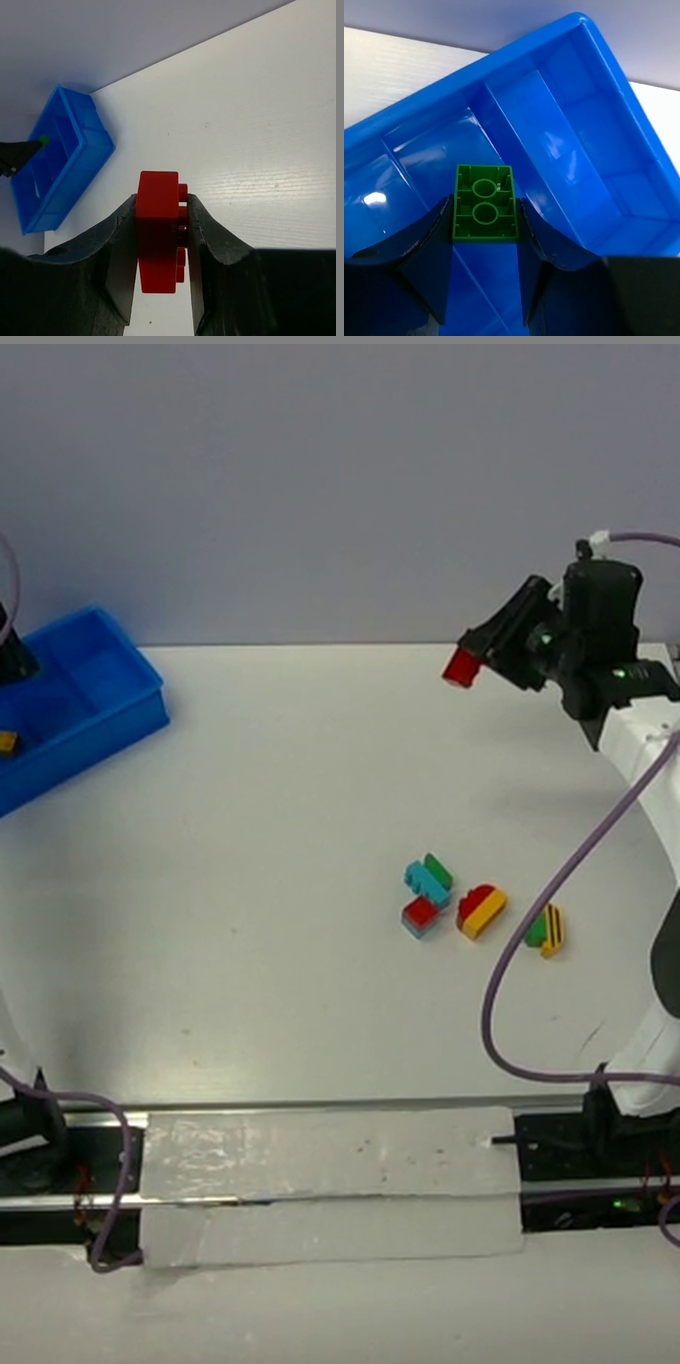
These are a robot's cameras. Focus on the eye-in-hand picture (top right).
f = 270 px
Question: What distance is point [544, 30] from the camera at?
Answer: around 191mm

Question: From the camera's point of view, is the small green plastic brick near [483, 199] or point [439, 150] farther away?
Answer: point [439, 150]

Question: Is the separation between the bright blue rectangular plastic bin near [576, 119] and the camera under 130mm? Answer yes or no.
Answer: no

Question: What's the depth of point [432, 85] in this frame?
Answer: around 162mm

